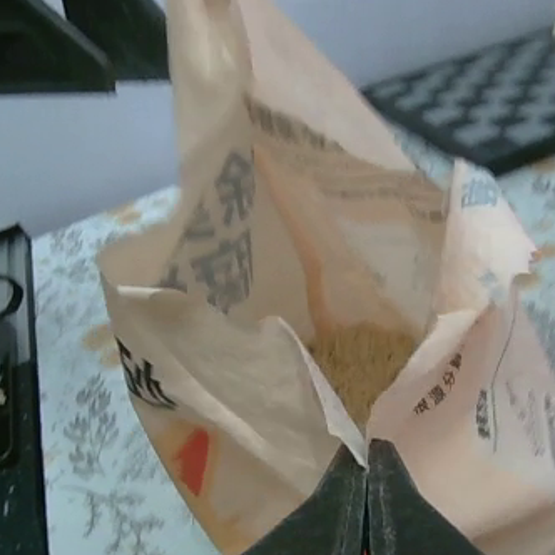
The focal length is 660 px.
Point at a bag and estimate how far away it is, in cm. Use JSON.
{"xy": [305, 231], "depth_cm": 21.4}
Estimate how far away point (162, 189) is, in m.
0.78
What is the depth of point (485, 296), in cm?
17.0
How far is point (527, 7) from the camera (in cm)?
85.8
